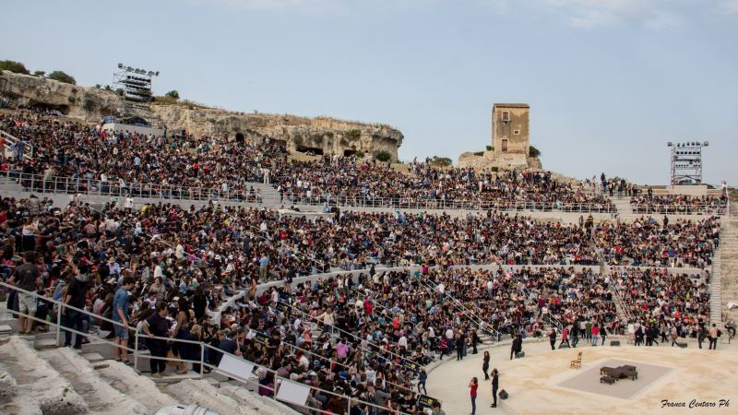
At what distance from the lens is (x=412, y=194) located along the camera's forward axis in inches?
1705

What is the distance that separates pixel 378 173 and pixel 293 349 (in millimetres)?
30649

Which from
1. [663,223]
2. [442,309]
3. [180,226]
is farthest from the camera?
[663,223]

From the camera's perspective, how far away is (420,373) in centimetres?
1905

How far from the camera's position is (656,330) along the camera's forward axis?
90.6 ft

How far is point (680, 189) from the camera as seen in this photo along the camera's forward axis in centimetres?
4947

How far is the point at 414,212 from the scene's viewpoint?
135ft

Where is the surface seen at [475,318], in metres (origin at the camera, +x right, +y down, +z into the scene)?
(4.90, 5.11, 28.55)

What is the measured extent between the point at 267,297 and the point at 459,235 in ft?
61.1

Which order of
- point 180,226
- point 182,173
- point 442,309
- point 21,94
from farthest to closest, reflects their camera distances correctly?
point 21,94
point 182,173
point 442,309
point 180,226

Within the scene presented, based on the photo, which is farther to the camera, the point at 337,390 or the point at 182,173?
the point at 182,173

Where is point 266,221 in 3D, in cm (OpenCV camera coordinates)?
(-475, 66, 2870)

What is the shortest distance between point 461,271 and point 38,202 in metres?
20.0

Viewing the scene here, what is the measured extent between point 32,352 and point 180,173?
24.6 metres

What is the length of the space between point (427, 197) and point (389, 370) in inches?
1065

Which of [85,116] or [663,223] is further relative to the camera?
[85,116]

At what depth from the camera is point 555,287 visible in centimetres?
3228

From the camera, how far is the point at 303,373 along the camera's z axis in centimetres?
1312

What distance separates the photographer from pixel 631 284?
3219cm

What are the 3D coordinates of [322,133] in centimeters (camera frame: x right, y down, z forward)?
(-468, -746, 6244)

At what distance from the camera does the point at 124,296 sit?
1073 cm

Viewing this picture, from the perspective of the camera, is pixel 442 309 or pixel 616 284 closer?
pixel 442 309

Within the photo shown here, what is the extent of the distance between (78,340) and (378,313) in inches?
616
